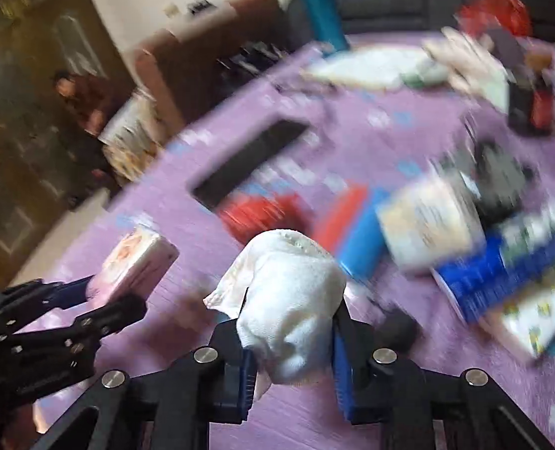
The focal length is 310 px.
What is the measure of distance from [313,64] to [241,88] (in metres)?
0.868

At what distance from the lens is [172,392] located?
2.56 inches

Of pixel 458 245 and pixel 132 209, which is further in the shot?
pixel 132 209

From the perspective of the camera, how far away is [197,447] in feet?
0.164

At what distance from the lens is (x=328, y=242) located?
22.0 cm

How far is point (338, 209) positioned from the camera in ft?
0.781

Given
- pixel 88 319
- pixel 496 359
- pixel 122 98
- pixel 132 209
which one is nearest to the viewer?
pixel 496 359

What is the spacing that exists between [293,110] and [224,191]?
0.183 m

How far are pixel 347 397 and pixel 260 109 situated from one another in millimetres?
466

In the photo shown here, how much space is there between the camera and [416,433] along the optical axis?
0.050m

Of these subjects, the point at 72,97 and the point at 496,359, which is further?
the point at 72,97

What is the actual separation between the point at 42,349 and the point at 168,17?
2824 millimetres

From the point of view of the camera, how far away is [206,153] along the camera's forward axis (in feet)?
1.374

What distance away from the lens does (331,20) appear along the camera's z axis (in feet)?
1.653

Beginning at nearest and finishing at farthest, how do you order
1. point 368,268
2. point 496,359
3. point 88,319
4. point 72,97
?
point 496,359 < point 88,319 < point 368,268 < point 72,97

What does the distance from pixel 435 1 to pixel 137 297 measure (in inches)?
59.43

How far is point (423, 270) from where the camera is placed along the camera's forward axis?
17.7 centimetres

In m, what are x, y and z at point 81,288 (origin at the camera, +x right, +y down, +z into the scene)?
(-0.154, 0.051, 0.204)

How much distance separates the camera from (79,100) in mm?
1915

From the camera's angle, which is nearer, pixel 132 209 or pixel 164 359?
pixel 164 359

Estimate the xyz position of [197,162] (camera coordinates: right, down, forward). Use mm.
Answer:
(-110, -85, 410)

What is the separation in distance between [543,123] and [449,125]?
0.353 feet

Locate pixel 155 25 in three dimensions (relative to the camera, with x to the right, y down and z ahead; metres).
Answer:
(-1.133, -1.806, 2.218)
